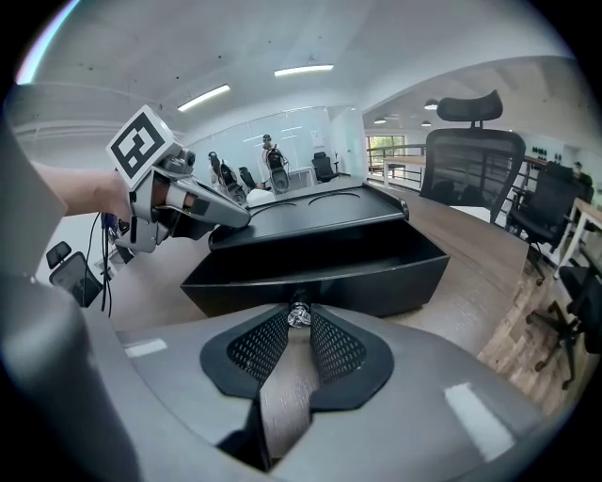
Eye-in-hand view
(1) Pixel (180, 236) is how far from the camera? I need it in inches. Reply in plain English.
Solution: 7.0 inches or so.
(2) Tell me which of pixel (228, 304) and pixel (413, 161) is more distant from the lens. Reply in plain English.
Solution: It's pixel (413, 161).
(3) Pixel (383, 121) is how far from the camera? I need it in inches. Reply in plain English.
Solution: Approximately 130.3 inches.
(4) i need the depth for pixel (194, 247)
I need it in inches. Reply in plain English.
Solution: I'd say 14.6 inches.
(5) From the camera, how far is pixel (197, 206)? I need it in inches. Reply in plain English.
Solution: That's 5.4 inches.
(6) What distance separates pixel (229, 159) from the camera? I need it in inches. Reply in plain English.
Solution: Roughly 131.2 inches from the viewpoint.
